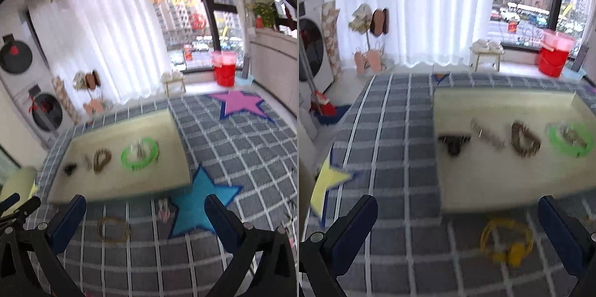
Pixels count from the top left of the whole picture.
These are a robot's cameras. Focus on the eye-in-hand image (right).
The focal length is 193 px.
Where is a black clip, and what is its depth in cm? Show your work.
Position in the image: (454, 143)
Endpoints: (453, 156), (454, 135)
Size in pixels = √((454 - 453)² + (156 - 135)²) = 21 px
Real size ≈ 2.7 cm
Distance from the camera = focal length × real size / size in pixels = 193 × 2.7 / 21 = 24.8 cm
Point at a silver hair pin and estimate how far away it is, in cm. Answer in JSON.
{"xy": [488, 135], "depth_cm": 27.2}
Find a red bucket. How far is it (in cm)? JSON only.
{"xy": [553, 59], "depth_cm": 161.9}
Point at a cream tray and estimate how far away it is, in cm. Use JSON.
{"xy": [517, 186], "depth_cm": 21.5}
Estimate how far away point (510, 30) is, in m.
1.728
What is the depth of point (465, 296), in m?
0.131
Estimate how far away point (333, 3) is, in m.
1.045
